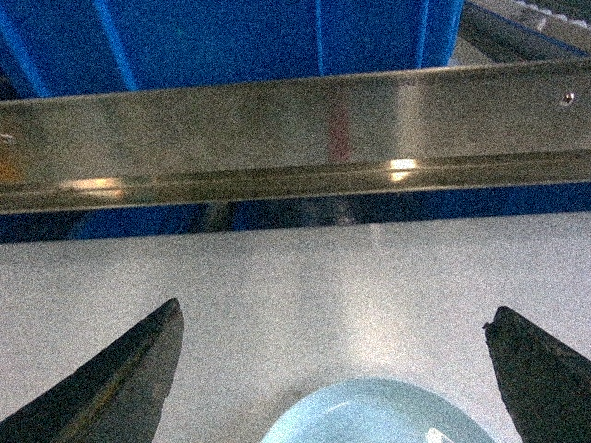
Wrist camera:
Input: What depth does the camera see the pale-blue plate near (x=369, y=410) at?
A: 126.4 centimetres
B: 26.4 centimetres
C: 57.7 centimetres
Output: B
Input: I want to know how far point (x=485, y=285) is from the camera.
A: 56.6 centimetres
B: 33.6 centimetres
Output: B
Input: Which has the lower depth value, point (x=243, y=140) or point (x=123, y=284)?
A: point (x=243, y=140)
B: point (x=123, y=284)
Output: A
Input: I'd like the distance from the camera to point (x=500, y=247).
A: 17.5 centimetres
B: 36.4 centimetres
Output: B
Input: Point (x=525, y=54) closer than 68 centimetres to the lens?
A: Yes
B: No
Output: A
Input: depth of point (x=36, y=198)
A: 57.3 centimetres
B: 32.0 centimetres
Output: B
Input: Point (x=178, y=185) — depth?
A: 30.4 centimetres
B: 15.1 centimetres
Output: A
